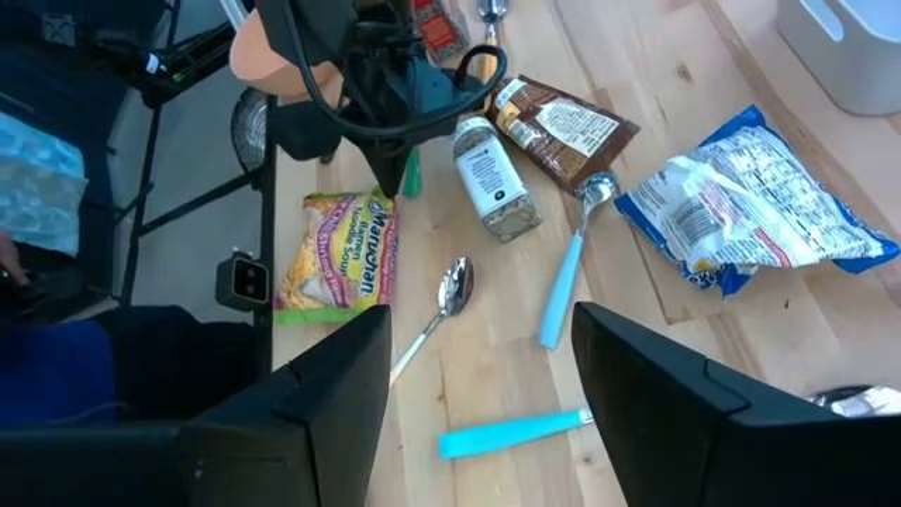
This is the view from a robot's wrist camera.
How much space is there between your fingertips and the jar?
0.268m.
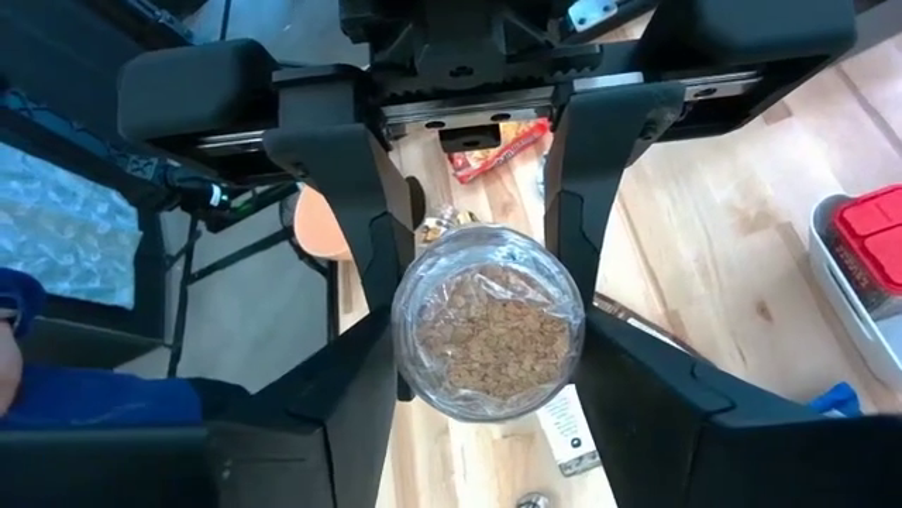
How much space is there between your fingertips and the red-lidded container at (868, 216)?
0.321m.
